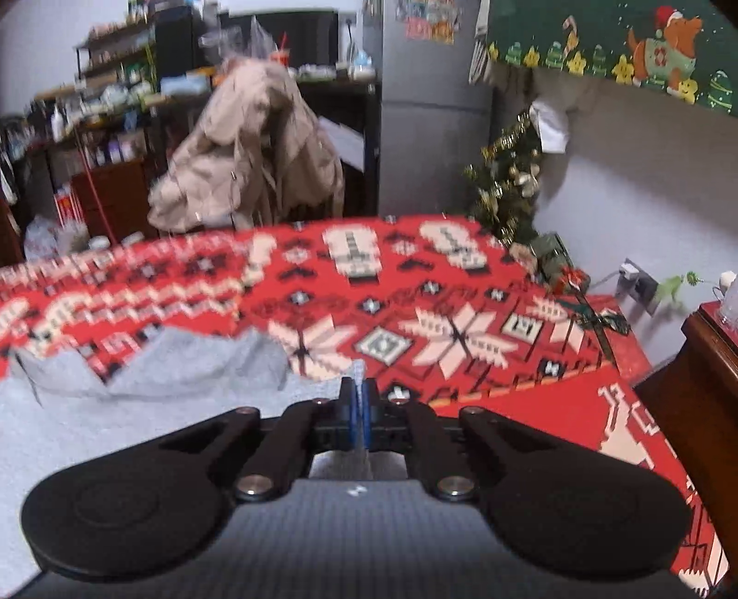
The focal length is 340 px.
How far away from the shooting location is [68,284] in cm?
35.5

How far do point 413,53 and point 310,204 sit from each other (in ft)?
2.582

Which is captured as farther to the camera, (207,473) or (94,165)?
(94,165)

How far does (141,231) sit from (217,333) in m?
1.647

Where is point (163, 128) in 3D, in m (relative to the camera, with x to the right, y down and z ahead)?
(-0.901, -0.813, 1.269)

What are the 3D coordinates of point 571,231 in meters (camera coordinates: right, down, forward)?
(0.783, -0.256, 1.048)

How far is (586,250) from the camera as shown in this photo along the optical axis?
3.221 feet

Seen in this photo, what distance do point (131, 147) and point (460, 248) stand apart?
173.1cm

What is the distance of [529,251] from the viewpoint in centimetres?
107.4

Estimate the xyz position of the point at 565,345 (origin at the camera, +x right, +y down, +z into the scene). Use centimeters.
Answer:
(18.7, 3.9, 26.2)

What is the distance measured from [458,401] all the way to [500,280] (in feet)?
0.585

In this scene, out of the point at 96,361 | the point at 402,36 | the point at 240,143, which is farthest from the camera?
the point at 402,36

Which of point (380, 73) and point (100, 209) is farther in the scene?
point (100, 209)

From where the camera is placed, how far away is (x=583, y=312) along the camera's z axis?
74.5cm

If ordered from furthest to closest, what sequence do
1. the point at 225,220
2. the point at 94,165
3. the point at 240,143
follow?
the point at 94,165
the point at 225,220
the point at 240,143

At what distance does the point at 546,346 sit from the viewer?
26.4 cm

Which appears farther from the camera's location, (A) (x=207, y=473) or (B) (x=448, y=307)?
(B) (x=448, y=307)

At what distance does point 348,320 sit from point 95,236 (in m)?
1.923

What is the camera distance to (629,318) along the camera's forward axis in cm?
78.8

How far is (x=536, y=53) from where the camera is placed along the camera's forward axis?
74.4 cm

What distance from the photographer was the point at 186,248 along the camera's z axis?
42.7 cm

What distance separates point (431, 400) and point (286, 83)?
930 millimetres

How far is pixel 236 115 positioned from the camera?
74.8 centimetres
